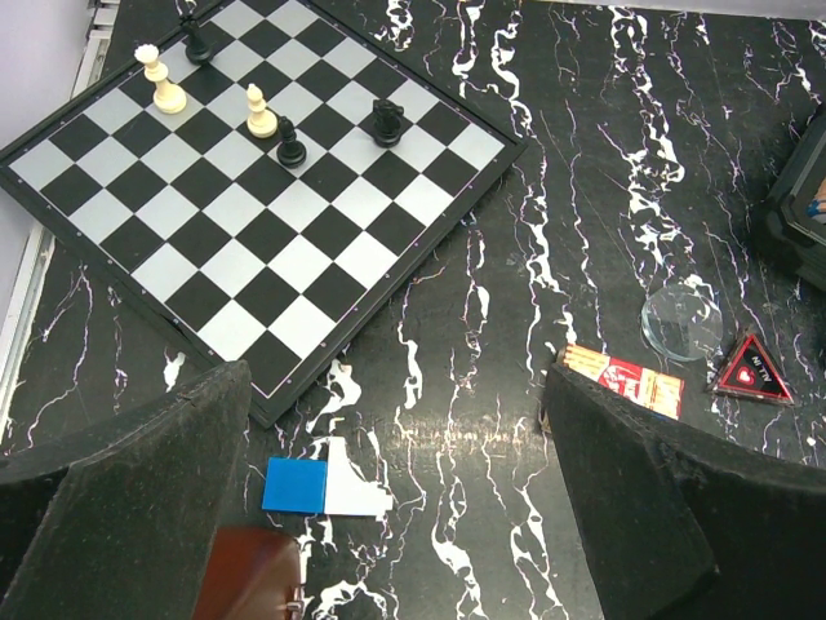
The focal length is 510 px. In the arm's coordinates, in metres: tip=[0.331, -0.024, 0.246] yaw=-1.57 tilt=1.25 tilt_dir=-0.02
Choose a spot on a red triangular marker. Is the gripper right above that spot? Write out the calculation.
Red triangular marker: pixel (750, 375)
Going straight down, the gripper lands at: (376, 456)
Offset right in the image ≈ 0.290 m
Offset up in the image ≈ 0.064 m
Image right, in the arm's axes = (cos(yaw), sin(yaw)) = (cos(-1.57), sin(-1.57)) = (0.001, -1.000)
Image up, in the arm's axes = (-sin(yaw), cos(yaw)) = (1.000, 0.001)
Move = offset right * image right + offset up * image up = 0.290 * (0.001, -1.000) + 0.064 * (1.000, 0.001) = (0.064, -0.290) m
Goal = tip + move = (0.331, -0.024) + (0.064, -0.290) = (0.395, -0.314) m
Distance to move = sqrt(0.064^2 + (-0.290)^2) = 0.297 m
Lined up (within 0.02 m)? 0.297 >= 0.02, so no
